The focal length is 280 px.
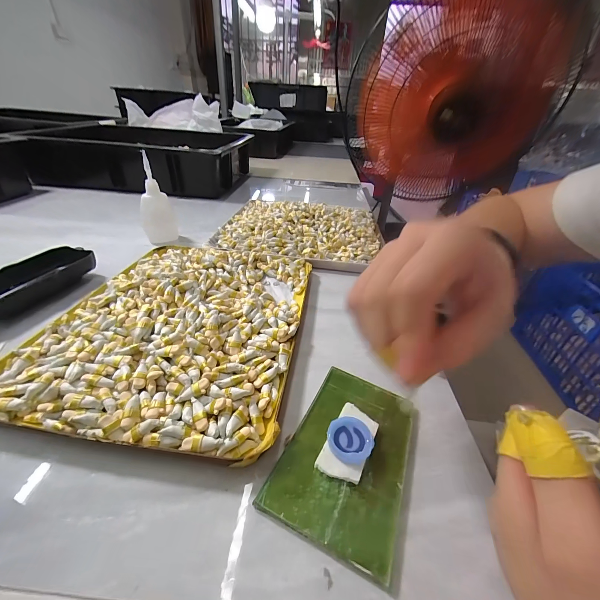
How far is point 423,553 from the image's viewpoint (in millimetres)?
135

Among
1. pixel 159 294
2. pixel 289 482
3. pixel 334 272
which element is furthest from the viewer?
pixel 334 272

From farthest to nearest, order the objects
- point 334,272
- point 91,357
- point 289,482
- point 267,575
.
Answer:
point 334,272 → point 91,357 → point 289,482 → point 267,575

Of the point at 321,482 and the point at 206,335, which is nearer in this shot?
the point at 321,482

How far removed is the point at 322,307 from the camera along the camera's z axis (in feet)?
0.954

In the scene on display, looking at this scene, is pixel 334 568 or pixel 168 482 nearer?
pixel 334 568

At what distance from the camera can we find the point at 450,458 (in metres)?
0.173

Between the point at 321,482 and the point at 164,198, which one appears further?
the point at 164,198

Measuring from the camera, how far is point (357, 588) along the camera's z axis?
0.123m

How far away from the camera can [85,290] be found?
30.4 centimetres

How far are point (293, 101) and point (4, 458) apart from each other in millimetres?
1560

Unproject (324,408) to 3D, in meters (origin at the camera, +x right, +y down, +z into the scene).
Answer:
(0.017, 0.074, 0.193)

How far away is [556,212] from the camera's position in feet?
0.841

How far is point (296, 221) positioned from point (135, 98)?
138.6 cm

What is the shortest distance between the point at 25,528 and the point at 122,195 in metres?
0.573

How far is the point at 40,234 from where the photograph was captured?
395mm

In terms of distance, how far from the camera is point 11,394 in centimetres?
17.6

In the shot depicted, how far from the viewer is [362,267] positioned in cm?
35.1

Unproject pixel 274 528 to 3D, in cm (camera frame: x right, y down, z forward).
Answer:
(-1.2, 11.4, 14.0)

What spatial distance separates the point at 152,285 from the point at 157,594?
8.22 inches

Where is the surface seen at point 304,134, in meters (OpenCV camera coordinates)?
(0.018, -0.741, 1.258)

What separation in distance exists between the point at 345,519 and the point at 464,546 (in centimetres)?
5.9

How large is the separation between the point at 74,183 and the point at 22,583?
2.230 feet
